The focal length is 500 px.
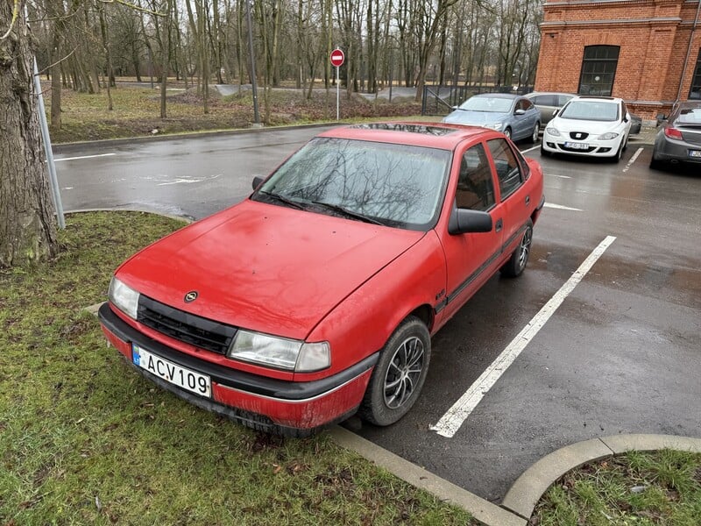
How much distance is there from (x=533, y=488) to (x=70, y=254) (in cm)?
474

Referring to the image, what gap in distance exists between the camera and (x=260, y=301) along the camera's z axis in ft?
8.34

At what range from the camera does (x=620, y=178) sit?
36.9 feet

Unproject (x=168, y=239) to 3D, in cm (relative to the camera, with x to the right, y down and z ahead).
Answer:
(-122, -16, 335)

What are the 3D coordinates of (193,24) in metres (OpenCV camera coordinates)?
(-7.16, -10.87, 22.75)

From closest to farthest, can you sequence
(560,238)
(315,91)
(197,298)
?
(197,298) < (560,238) < (315,91)

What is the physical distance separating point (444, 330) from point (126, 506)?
2720mm

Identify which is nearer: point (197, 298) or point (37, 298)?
point (197, 298)

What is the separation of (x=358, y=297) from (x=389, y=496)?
993 millimetres

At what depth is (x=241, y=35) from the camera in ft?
110

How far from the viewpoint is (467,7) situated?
46.6 m

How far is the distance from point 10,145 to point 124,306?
272 centimetres

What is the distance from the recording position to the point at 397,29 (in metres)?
44.6

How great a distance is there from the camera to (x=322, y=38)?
28750mm

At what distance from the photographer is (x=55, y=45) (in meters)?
14.4

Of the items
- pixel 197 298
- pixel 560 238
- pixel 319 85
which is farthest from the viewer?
pixel 319 85

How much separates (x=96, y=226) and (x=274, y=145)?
9.92m

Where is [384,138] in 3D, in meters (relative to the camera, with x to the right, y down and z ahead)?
(0.27, -0.99, 4.01)

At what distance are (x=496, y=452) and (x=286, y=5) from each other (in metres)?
36.7

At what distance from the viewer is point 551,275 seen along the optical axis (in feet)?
18.3

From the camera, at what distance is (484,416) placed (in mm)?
3176

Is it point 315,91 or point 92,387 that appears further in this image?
point 315,91

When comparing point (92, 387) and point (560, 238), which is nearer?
point (92, 387)
